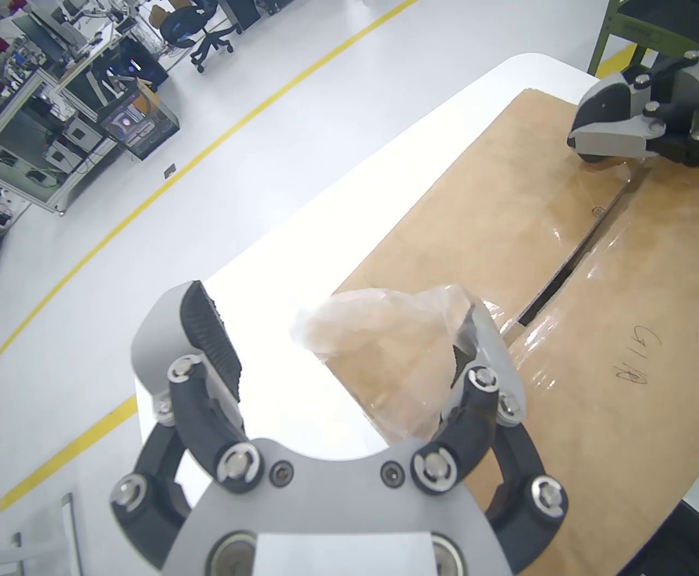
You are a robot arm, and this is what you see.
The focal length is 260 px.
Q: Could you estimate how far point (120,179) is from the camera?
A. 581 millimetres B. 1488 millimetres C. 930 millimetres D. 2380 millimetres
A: D. 2380 millimetres
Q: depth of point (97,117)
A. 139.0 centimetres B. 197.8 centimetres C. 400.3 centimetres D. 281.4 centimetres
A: B. 197.8 centimetres
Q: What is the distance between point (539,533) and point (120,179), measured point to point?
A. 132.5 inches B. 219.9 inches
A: A. 132.5 inches
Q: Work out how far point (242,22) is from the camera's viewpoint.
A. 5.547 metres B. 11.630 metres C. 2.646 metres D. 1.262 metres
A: C. 2.646 metres
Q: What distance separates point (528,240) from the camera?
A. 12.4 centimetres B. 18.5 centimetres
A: B. 18.5 centimetres
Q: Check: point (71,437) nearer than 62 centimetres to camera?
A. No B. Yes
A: A. No
